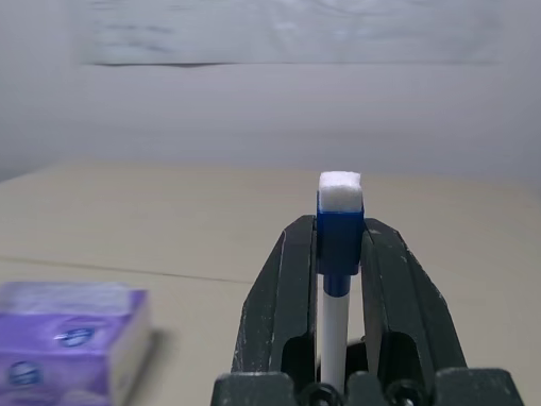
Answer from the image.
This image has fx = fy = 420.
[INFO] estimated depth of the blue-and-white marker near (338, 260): 11.7 cm.
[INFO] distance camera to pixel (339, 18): 114.1 cm.
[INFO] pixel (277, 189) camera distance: 90.8 cm.
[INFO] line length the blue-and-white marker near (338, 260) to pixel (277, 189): 79.3 cm.
